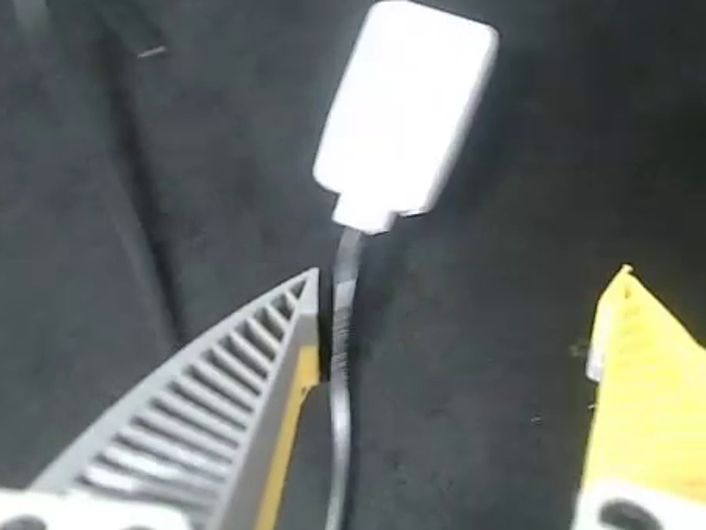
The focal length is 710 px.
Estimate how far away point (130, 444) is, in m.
0.086
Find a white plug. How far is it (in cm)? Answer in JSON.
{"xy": [420, 61], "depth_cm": 17.3}
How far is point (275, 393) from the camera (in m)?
0.099
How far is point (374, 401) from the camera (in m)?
0.193
